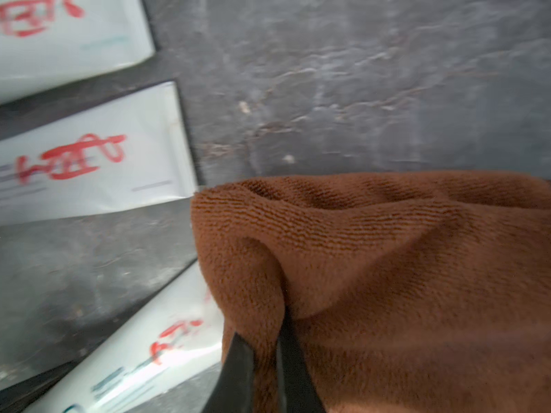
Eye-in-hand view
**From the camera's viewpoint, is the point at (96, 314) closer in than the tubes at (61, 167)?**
Nope.

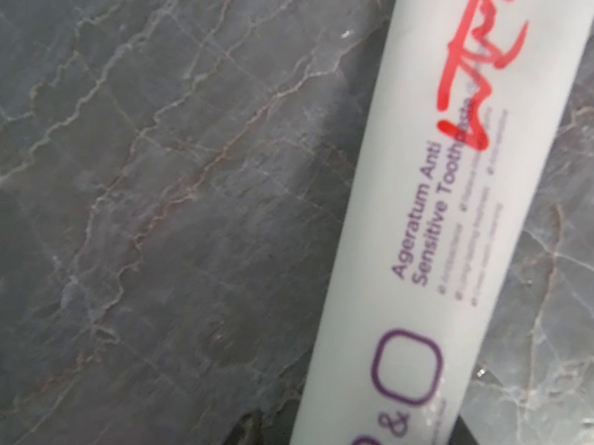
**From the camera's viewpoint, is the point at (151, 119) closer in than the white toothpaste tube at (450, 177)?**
Nope.

